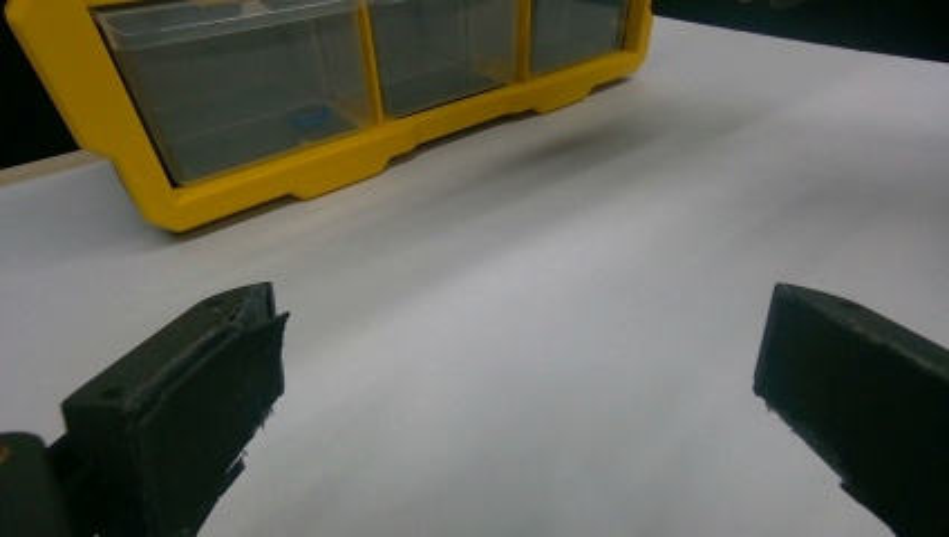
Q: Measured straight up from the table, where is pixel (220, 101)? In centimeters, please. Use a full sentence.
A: Pixel (220, 101) is 6.1 cm above the table.
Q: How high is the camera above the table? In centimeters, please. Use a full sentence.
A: The lens's height over the table is 14.8 cm.
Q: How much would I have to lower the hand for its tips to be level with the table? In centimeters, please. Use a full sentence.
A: The tool tip's height over the table is 6.9 cm.
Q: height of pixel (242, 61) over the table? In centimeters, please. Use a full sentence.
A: Measured up from the table, pixel (242, 61) is at 7.7 cm.
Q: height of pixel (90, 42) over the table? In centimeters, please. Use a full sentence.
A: Measured up from the table, pixel (90, 42) is at 9.8 cm.
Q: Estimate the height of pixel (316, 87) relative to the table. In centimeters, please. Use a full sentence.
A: Measured up from the table, pixel (316, 87) is at 5.6 cm.
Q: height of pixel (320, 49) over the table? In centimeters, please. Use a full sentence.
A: Measured up from the table, pixel (320, 49) is at 7.5 cm.
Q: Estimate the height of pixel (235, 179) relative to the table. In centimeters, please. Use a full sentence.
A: Measured up from the table, pixel (235, 179) is at 2.4 cm.
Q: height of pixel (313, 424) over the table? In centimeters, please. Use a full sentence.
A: Measured up from the table, pixel (313, 424) is at 0.0 cm.
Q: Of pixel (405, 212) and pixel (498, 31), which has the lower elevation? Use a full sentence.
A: The one that's lower is pixel (405, 212).
